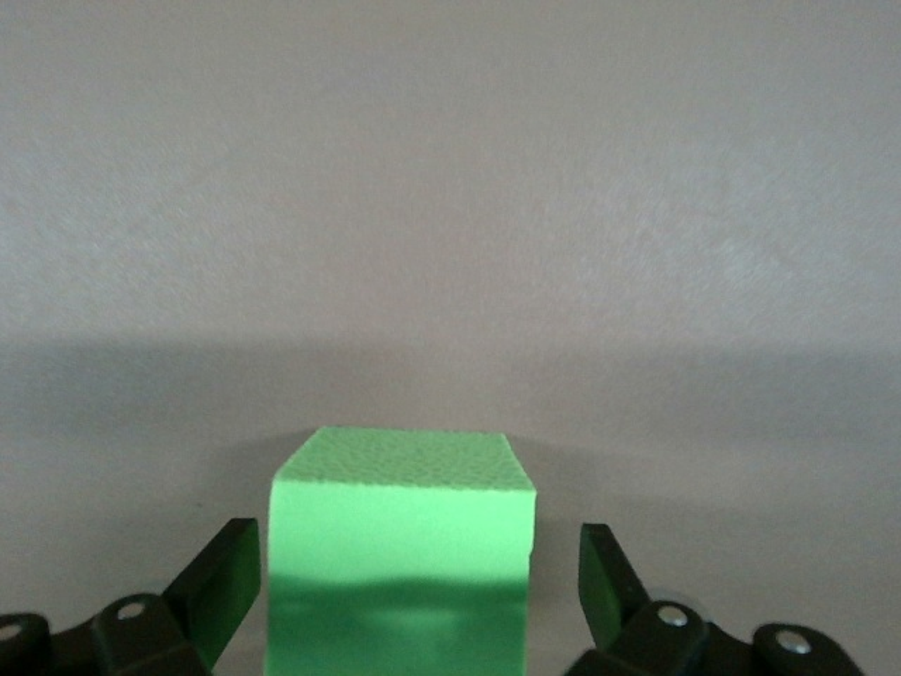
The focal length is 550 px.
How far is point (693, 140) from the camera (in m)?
0.17
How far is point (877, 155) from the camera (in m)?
0.17
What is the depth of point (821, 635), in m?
0.10
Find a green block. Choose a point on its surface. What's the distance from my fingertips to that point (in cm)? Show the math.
Where the fingertips would meet: pixel (420, 550), depth ≈ 16.4 cm
Green block: pixel (401, 528), depth ≈ 11.5 cm
Ahead = object depth - fingertip depth = 11.5 - 16.4 = -4.9 cm
Right of the fingertips ≈ -0.1 cm
Down from the fingertips ≈ -2.3 cm
Total distance = √(ahead² + right² + down²) = √((-4.9)² + (-0.1)² + (-2.3)²) = 5.4 cm
